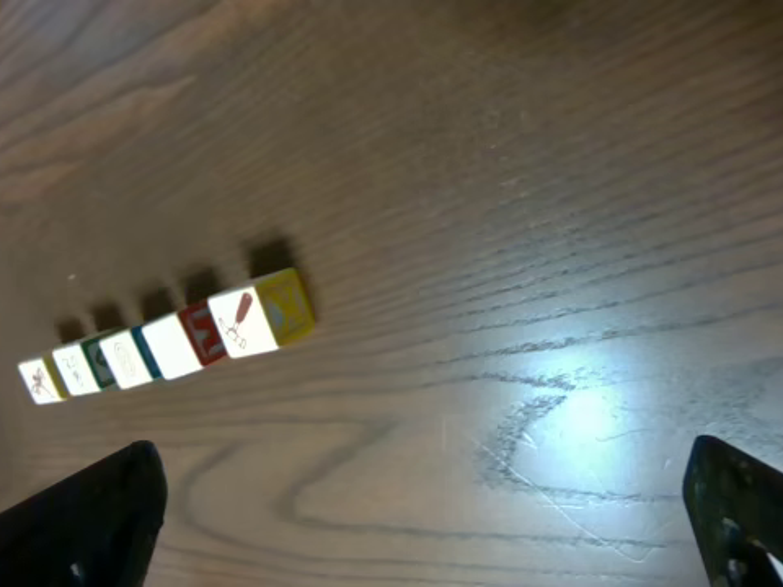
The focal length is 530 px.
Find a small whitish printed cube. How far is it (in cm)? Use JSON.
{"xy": [44, 383], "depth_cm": 31.6}
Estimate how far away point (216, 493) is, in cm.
32.6
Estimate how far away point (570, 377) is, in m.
0.203
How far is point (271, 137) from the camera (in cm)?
22.9
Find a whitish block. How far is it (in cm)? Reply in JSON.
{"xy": [167, 339], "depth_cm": 25.3}
